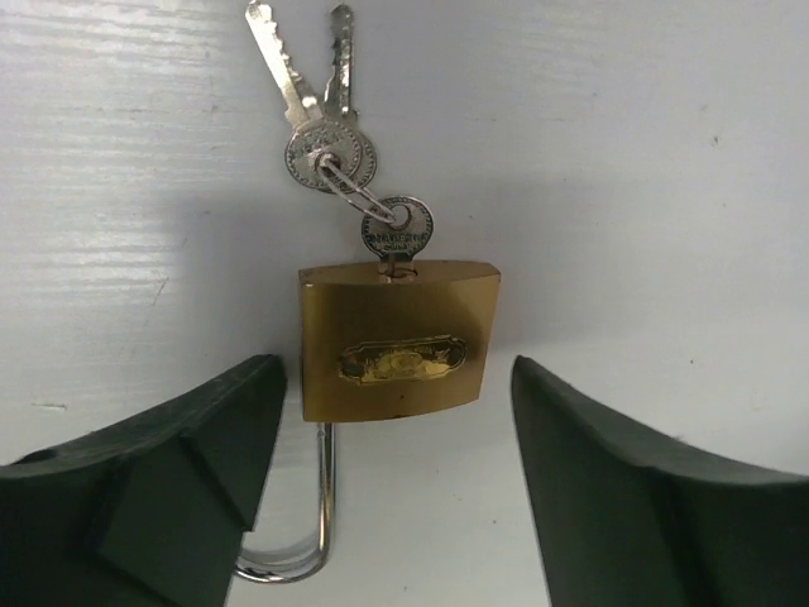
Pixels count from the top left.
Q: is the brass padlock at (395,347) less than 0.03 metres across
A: no
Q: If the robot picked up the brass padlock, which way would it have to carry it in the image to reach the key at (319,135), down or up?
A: up
